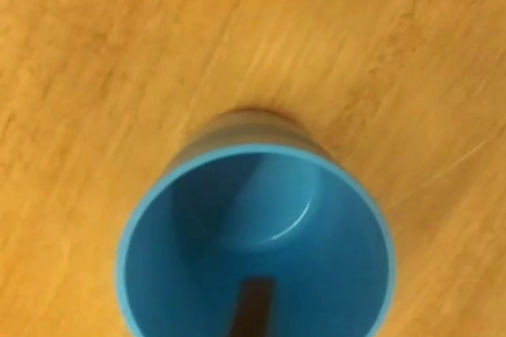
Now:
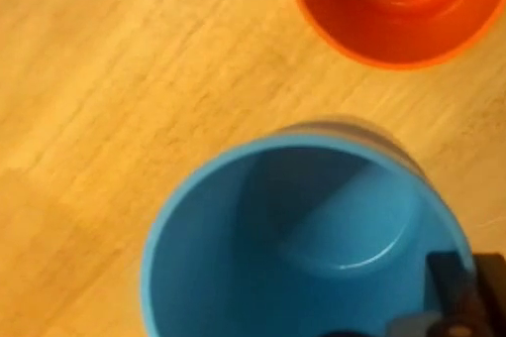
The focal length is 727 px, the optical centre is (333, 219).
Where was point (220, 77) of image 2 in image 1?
[22, 87]
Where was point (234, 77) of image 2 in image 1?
[42, 81]
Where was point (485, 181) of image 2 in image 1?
[418, 126]
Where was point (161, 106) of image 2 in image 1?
out of view
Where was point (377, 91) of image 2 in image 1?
[246, 46]
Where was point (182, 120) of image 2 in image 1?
out of view
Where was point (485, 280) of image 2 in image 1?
on the gripper
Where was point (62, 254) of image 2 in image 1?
out of view
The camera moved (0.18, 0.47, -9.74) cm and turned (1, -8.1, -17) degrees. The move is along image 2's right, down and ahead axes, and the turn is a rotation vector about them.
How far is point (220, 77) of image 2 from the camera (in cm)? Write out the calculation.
In image 1: (22, 87)
Lens distortion: small
Corrected for the turn = (22, 87) rotated by (-1, 8.1, 17) degrees = (184, 39)
Shift in y = 39 − 77 = -38 px
Pixels from centre = 39 − 219 = -180 px
Depth = (focal length × move down − pixels from centre × move ahead) / shift = (727 × 0.47 − (-180) × (-9.74)) / (-38) = (341.69 − 1753.2) / (-38) = -1411.51 / (-38) = 37.1 cm
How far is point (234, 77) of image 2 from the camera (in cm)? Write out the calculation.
In image 1: (42, 81)
Lens distortion: small
Corrected for the turn = (42, 81) rotated by (-1, 8.1, 17) degrees = (203, 38)
Shift in y = 38 − 77 = -39 px
Pixels from centre = 38 − 219 = -181 px
Depth = (focal length × move down − pixels from centre × move ahead) / shift = (727 × 0.47 − (-181) × (-9.74)) / (-39) = (341.69 − 1762.94) / (-39) = -1421.25 / (-39) = 36.4 cm
